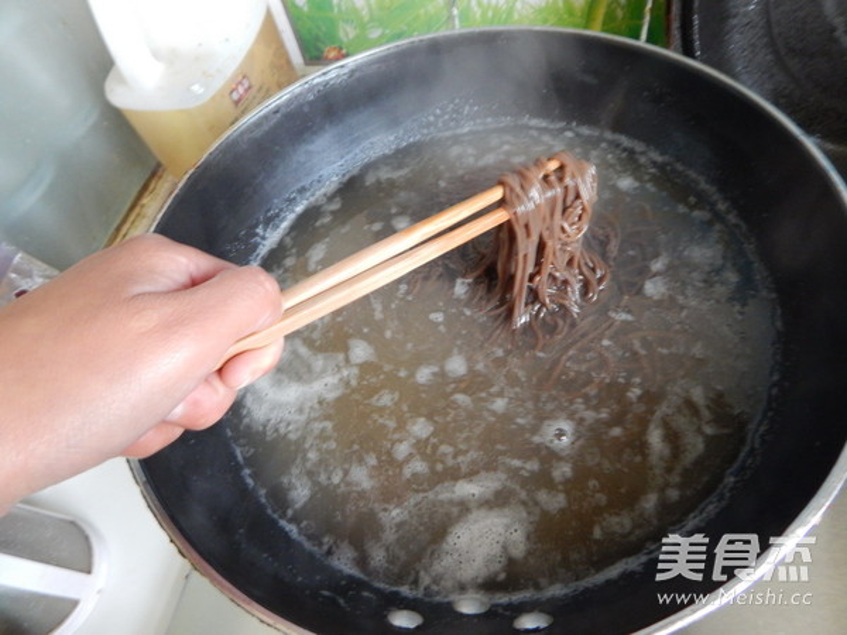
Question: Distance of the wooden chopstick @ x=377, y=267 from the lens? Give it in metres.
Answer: around 0.391 meters

